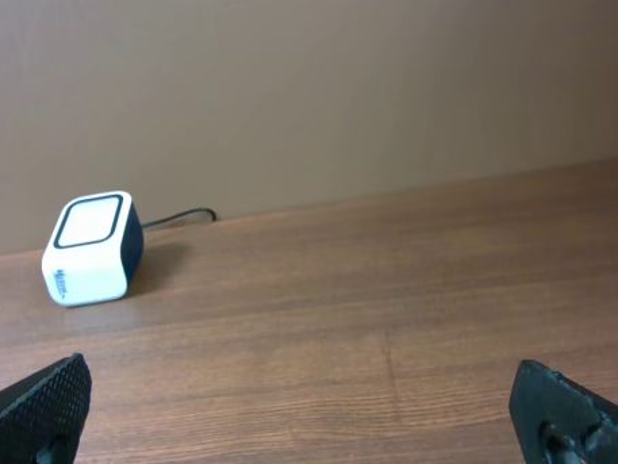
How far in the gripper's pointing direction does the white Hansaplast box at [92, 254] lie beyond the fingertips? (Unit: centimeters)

Roughly 33.5 cm.

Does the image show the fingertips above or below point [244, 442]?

Above.

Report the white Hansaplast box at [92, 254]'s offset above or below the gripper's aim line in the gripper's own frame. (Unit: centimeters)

Down: 15.8 cm.

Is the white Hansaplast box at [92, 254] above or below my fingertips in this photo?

Above.

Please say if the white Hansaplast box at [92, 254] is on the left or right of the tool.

Left.

